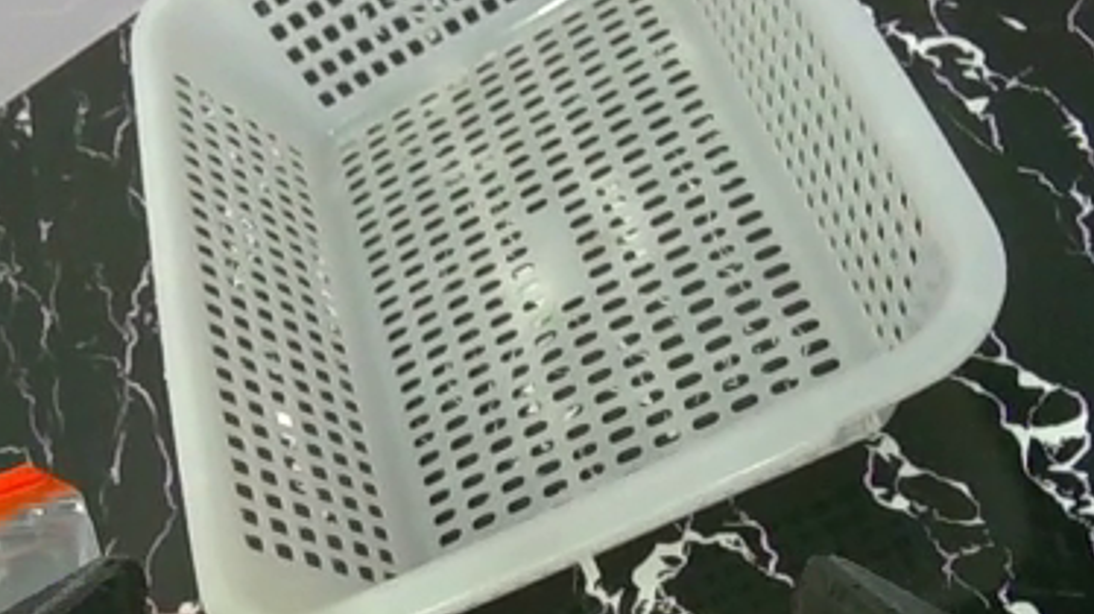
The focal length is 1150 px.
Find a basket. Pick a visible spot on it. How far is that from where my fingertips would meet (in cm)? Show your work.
Where the fingertips would meet: pixel (465, 589), depth ≈ 14.9 cm
Basket: pixel (568, 220), depth ≈ 50.1 cm
Forward = object depth - fingertip depth = 50.1 - 14.9 = 35.2 cm
Right of the fingertips ≈ 4.1 cm
Down from the fingertips ≈ -11.5 cm
Distance = sqrt(forward^2 + right^2 + down^2) = sqrt(35.2^2 + 4.1^2 + (-11.5)^2) = 37.3 cm
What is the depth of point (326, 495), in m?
0.447
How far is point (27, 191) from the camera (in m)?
0.692
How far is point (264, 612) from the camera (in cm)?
37.2
